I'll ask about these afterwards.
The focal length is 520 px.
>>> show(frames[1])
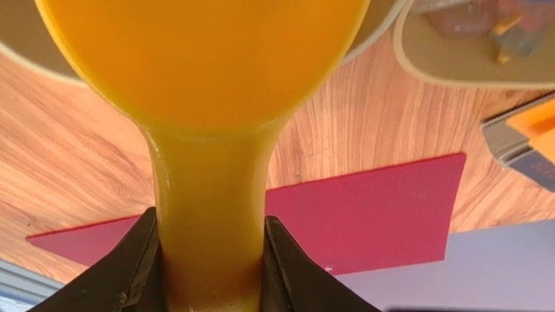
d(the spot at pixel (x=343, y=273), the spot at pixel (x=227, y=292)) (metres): 0.468
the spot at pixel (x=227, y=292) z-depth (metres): 0.110
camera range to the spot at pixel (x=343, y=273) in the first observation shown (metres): 0.561
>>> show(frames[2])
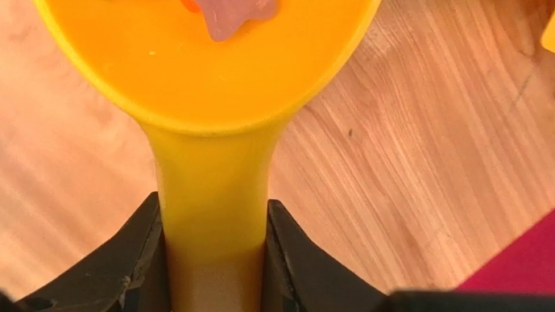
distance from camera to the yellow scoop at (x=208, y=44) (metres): 0.086
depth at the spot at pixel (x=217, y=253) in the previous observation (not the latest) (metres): 0.106
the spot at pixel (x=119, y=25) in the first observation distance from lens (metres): 0.083
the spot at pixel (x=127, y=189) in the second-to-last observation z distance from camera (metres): 0.316
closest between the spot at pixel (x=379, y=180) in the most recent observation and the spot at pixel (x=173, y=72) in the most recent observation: spot at pixel (x=173, y=72) in the most recent observation
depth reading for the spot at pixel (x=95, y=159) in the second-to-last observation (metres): 0.275
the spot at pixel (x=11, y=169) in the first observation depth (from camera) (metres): 0.271
